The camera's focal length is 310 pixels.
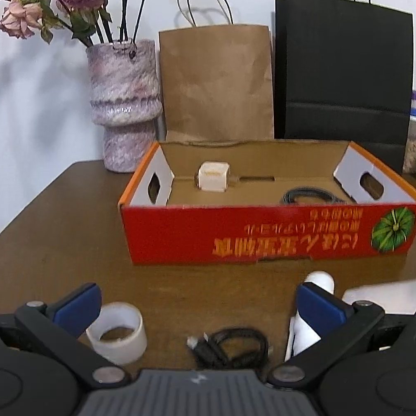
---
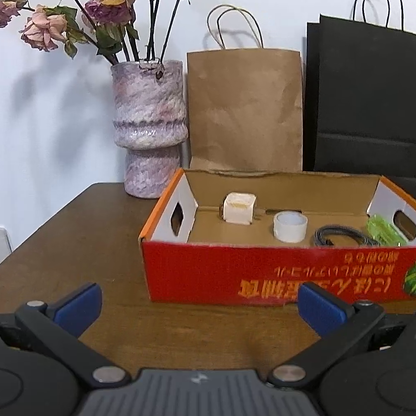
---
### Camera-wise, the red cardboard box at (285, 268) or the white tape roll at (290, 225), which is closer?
The nearer one is the red cardboard box.

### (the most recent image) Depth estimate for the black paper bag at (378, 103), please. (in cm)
About 42.6cm from the camera.

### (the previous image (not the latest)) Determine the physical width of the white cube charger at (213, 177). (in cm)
Looks like 4.8cm.

